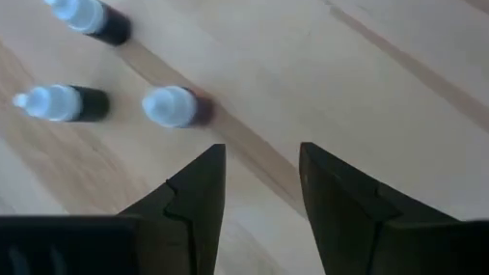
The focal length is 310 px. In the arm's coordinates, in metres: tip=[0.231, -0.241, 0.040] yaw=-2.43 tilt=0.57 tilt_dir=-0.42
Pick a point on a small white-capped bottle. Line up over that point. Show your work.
Small white-capped bottle: at (57, 102)
Going straight down, the gripper lands at: (282, 158)
Error right in the picture ~ -0.099 m
Error up in the picture ~ 0.026 m
Picture right, in the arm's axes = (cos(yaw), sin(yaw)) = (cos(-2.43), sin(-2.43)) = (-0.757, -0.653)
Picture up, in the arm's axes = (-sin(yaw), cos(yaw)) = (0.653, -0.757)
Move = error right * picture right + error up * picture up = -0.099 * (-0.757, -0.653) + 0.026 * (0.653, -0.757) = (0.092, 0.045) m
Target = tip + move = (0.231, -0.241) + (0.092, 0.045) = (0.323, -0.196) m
Length of the move = sqrt(0.092**2 + 0.045**2) = 0.102 m
Lined up before the move (within 0.02 m)? 0.102 >= 0.02, so no
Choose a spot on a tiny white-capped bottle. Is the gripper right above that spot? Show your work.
Tiny white-capped bottle: at (92, 18)
Going straight down, the gripper lands at: (282, 158)
Error right in the picture ~ -0.084 m
Error up in the picture ~ 0.066 m
Picture right, in the arm's axes = (cos(yaw), sin(yaw)) = (cos(-2.43), sin(-2.43)) = (-0.757, -0.653)
Picture up, in the arm's axes = (-sin(yaw), cos(yaw)) = (0.653, -0.757)
Move = error right * picture right + error up * picture up = -0.084 * (-0.757, -0.653) + 0.066 * (0.653, -0.757) = (0.107, 0.005) m
Target = tip + move = (0.231, -0.241) + (0.107, 0.005) = (0.338, -0.236) m
Length of the move = sqrt(0.107**2 + 0.005**2) = 0.107 m
Lined up (within 0.02 m)? 0.107 >= 0.02, so no
